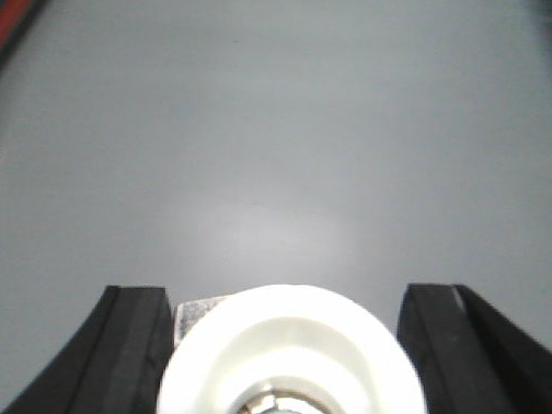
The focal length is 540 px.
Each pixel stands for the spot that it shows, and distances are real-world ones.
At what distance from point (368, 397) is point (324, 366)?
0.034 ft

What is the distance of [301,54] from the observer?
171.7cm

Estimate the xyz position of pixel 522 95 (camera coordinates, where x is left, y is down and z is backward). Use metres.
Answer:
(-0.772, -0.348, -1.681)

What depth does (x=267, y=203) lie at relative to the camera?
55.70 inches

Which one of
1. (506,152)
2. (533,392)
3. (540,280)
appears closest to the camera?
(533,392)

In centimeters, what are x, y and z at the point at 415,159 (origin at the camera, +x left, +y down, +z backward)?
(-39.1, -13.4, -151.1)

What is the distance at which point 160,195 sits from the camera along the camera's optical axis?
141.2 centimetres

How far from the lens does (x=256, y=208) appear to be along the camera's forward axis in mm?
1407

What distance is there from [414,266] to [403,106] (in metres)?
0.523

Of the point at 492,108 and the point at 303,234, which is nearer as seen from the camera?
the point at 303,234

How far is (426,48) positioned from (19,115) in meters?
1.330

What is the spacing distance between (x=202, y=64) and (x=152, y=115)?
267mm

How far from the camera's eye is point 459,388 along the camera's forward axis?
96mm

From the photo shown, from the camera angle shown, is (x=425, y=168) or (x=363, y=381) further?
(x=425, y=168)

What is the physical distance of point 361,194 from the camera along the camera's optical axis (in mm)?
1446

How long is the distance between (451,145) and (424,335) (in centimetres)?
153.3

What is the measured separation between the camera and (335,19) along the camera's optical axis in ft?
6.171

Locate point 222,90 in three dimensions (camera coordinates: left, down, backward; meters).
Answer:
(0.162, -0.356, -1.641)

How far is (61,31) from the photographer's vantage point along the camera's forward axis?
191.0 centimetres

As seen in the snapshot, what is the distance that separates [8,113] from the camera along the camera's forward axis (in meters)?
1.677

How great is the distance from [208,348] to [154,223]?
129.8 cm

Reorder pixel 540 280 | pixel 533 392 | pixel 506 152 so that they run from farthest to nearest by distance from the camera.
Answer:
pixel 506 152
pixel 540 280
pixel 533 392

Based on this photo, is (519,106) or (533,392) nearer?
(533,392)
